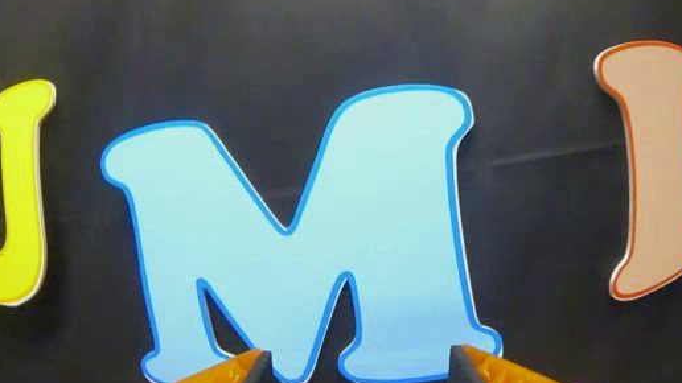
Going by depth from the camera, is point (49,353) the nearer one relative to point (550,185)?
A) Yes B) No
B)
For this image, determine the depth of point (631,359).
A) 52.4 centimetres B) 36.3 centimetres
B)
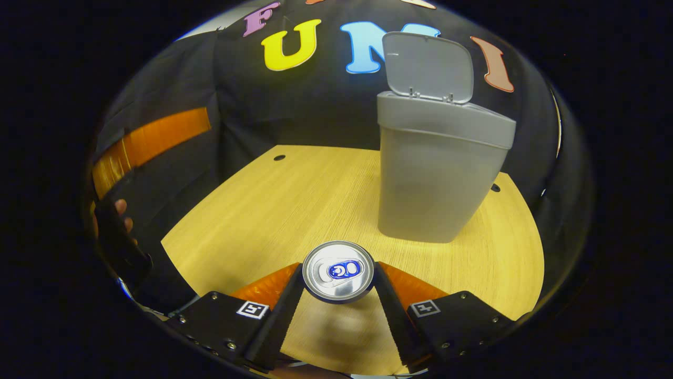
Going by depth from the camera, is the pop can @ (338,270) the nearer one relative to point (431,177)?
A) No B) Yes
B)
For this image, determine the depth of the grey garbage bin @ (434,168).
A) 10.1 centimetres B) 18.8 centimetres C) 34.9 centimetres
B)
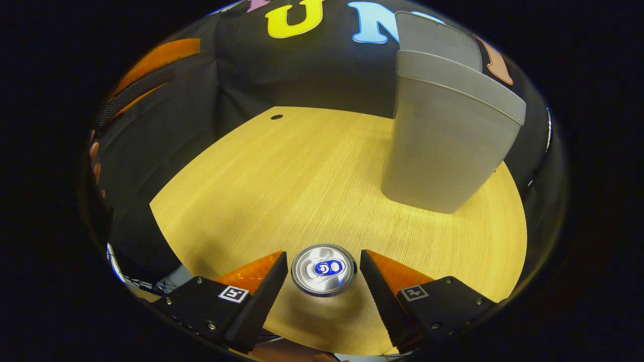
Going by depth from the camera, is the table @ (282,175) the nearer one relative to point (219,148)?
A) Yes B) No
A)
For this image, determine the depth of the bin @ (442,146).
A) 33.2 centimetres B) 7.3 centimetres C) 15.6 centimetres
C)
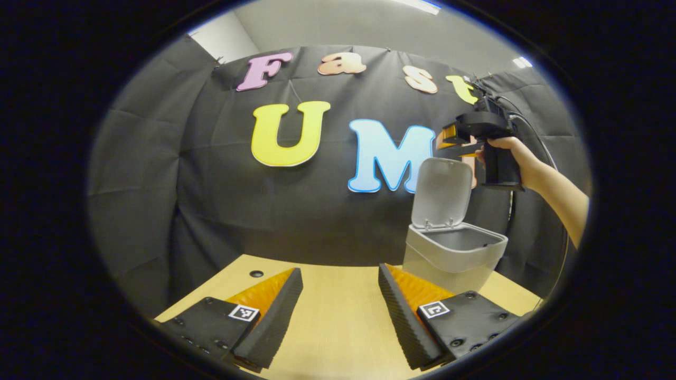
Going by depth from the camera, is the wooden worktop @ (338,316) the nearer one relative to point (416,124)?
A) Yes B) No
A)
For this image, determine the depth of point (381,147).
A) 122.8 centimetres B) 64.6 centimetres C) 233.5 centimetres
B)
